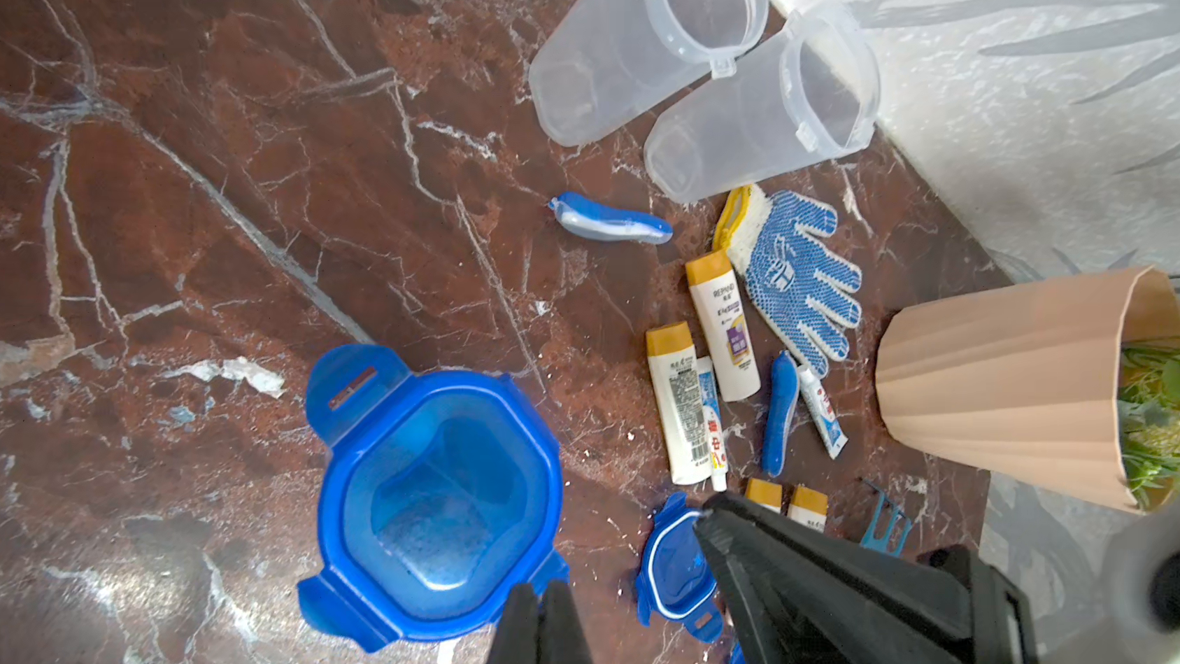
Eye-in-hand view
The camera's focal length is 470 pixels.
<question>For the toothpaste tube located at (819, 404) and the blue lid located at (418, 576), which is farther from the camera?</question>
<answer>the toothpaste tube</answer>
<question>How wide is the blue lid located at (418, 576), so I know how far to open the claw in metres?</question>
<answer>0.084 m</answer>
